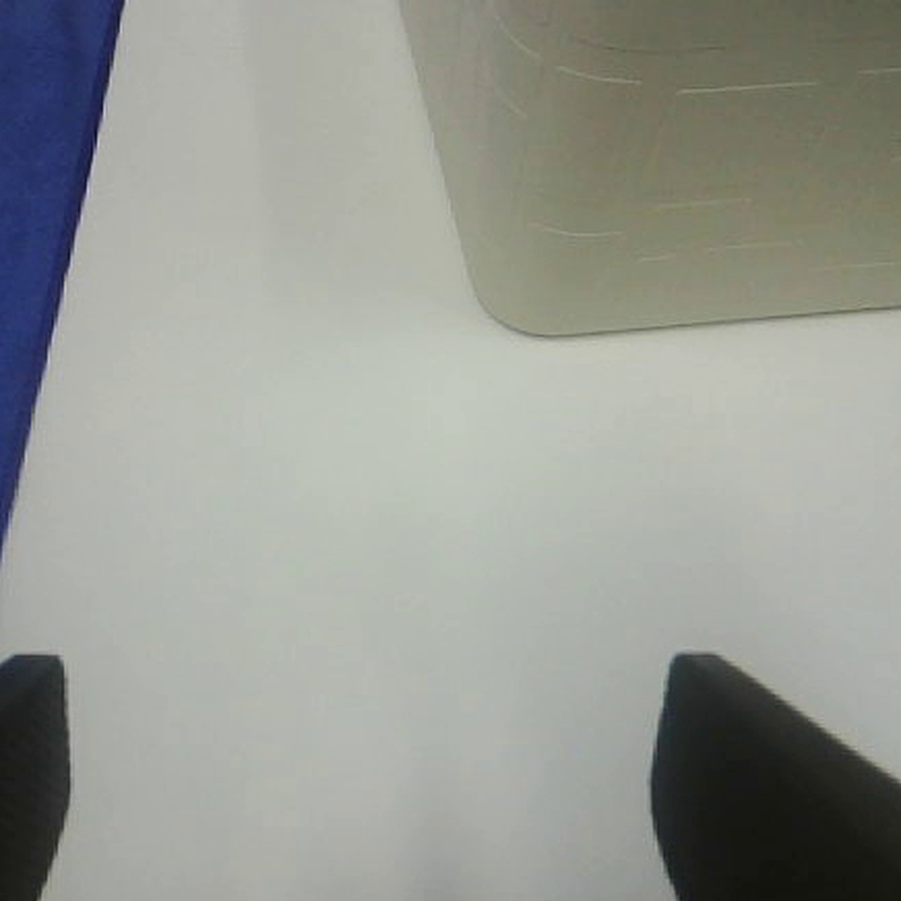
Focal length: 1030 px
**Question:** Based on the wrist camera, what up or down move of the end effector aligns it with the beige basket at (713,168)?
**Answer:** Up by 1.7 in

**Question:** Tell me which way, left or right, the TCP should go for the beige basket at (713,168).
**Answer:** Right

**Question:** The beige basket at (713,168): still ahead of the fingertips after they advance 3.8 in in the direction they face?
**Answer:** Yes

